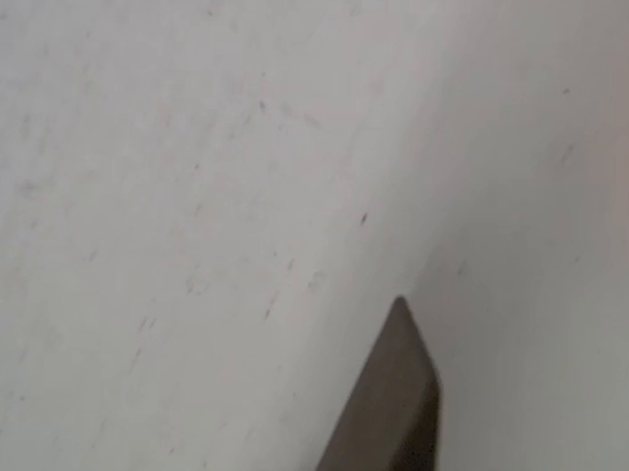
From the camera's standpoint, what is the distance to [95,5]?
0.093 m

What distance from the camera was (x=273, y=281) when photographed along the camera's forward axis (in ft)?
0.380

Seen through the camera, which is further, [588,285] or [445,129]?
[588,285]

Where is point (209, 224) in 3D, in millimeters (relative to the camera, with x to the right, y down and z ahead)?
(-19, -2, 109)

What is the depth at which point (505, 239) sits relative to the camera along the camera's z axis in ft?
0.436

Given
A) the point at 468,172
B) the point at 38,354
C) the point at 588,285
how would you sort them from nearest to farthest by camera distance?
1. the point at 38,354
2. the point at 468,172
3. the point at 588,285

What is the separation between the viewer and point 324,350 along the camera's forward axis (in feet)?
0.407

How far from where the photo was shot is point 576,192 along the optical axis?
0.137 metres

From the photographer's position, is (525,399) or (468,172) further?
(525,399)

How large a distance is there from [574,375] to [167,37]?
124mm

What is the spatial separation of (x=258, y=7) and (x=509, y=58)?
0.053 m

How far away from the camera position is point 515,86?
12.3cm

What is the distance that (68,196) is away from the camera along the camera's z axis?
9.9 cm

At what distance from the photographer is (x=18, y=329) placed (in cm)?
10.2

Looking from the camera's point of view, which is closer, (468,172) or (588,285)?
(468,172)

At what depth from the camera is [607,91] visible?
0.132 meters

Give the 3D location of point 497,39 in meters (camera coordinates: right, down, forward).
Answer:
(0.037, -0.036, 0.119)

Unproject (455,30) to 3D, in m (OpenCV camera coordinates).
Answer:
(0.027, -0.036, 0.115)

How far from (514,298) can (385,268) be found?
36mm

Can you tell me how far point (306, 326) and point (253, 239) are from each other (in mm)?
21

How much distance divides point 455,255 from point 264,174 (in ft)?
0.153

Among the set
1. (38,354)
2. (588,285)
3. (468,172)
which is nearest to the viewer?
(38,354)
